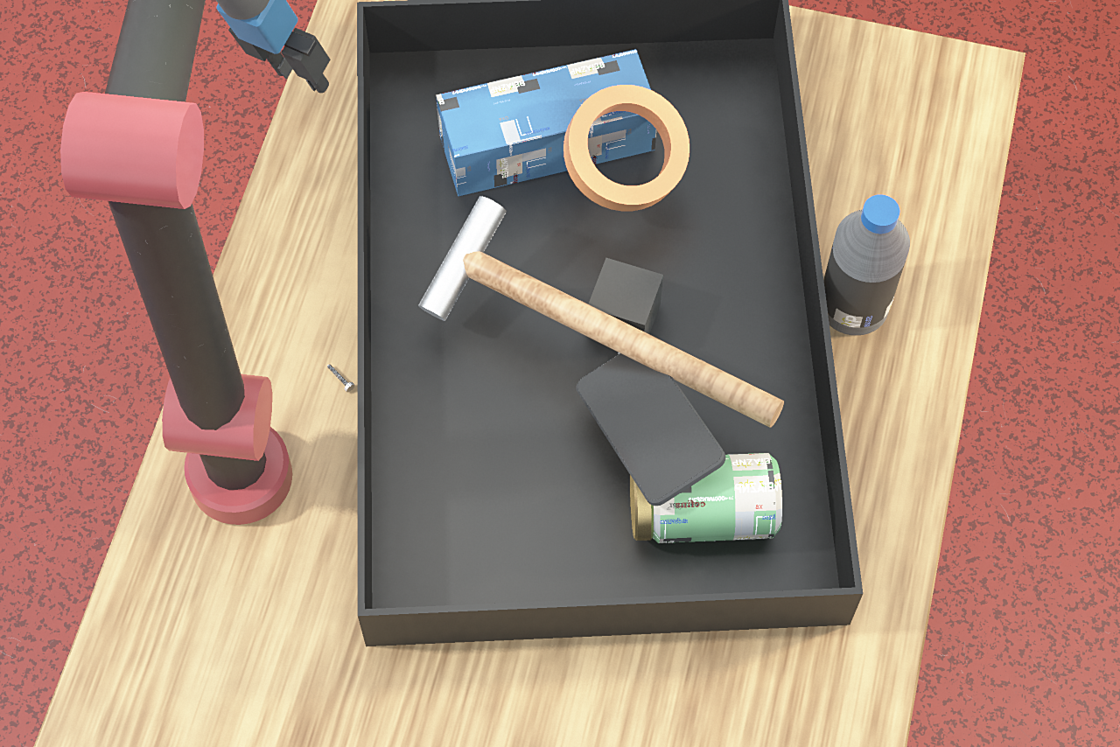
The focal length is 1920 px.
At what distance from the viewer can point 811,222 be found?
5.483 feet

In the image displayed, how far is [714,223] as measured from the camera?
5.756 ft

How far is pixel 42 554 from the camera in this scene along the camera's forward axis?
2.533 meters

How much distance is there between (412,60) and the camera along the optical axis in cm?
183.4

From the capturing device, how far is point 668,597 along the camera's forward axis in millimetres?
1515

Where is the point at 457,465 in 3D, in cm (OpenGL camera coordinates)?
(-8.8, -7.9, -164.5)

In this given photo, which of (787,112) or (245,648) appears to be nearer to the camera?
(245,648)

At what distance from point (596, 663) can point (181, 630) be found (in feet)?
1.126

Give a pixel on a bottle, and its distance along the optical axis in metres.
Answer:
(865, 267), 1.604 metres

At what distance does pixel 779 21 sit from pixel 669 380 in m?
0.413

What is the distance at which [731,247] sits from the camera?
1743 millimetres

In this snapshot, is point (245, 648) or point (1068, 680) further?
point (1068, 680)

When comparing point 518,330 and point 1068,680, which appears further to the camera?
point 1068,680

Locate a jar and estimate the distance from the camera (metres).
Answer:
[716,505], 1.558 metres

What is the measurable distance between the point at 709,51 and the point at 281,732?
2.507 ft

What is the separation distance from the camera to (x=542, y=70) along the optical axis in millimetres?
1830

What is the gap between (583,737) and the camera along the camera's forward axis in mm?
1541

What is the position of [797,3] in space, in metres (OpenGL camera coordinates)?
(0.365, 0.570, -2.944)

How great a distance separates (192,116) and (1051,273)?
179.1 cm
